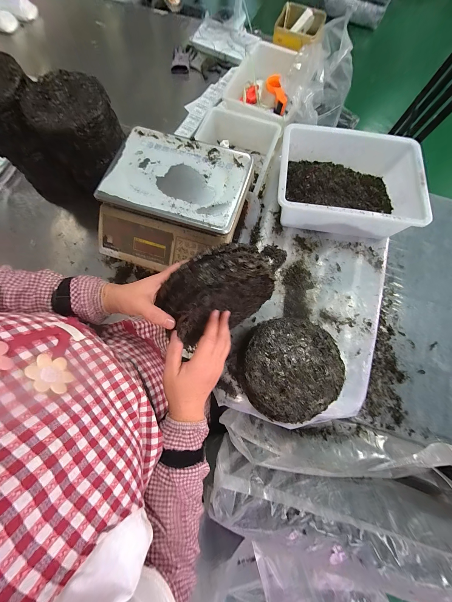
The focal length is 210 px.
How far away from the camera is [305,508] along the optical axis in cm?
46.0

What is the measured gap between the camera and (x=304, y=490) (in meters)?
0.491

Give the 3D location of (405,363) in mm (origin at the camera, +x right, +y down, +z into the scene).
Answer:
(512, 178, 606)

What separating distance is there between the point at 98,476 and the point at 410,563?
0.686 meters

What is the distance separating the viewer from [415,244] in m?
0.707

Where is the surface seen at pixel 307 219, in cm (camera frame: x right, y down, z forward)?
(21.3, -21.5, 56.0)

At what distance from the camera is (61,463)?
16.7 centimetres

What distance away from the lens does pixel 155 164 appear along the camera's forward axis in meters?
0.514

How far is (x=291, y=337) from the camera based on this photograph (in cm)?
46.8

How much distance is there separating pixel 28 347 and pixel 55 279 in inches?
6.14

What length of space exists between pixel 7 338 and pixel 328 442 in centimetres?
71.0

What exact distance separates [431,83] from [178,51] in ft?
4.082

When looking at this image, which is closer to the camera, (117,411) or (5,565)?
(5,565)

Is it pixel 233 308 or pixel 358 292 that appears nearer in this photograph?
pixel 233 308

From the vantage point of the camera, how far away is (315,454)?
547 millimetres

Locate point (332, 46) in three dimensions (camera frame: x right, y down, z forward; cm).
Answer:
(50.4, -120.1, 100.4)

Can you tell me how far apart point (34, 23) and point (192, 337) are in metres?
1.912

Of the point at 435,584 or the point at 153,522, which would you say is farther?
the point at 435,584

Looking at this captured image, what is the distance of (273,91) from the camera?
901 millimetres

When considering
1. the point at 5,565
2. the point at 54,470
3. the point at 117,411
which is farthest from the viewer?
the point at 117,411

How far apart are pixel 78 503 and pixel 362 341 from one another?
1.934 feet

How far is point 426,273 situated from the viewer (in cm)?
68.0

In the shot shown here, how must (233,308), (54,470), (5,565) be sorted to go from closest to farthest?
(5,565) < (54,470) < (233,308)
